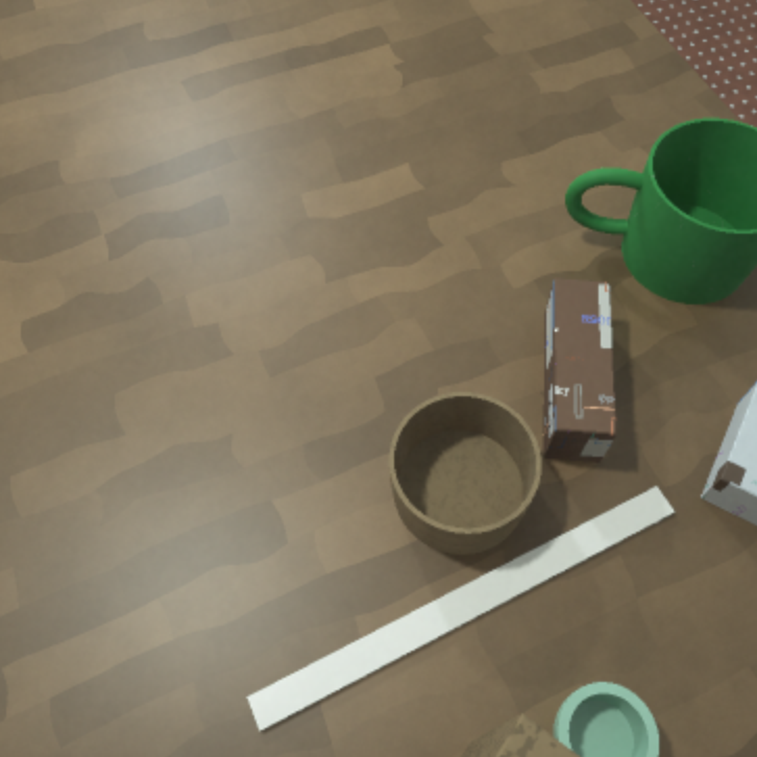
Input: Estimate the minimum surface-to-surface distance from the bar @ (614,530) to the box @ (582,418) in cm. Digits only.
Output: 3
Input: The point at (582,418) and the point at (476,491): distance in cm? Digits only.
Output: 7
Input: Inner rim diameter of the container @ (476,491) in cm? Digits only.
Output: 7
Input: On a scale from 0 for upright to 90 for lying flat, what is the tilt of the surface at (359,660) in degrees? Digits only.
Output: 89
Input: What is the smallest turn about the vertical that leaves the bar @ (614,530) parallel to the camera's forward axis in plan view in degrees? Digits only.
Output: 68
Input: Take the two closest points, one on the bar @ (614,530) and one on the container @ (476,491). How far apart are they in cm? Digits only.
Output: 1
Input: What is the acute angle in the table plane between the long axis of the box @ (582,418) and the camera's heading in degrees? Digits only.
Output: 10
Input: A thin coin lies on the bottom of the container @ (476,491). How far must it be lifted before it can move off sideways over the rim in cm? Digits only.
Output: 4
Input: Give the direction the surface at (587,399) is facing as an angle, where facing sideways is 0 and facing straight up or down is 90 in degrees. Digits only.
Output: 90
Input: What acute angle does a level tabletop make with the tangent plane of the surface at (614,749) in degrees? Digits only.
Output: 0
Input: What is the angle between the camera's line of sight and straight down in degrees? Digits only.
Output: 29
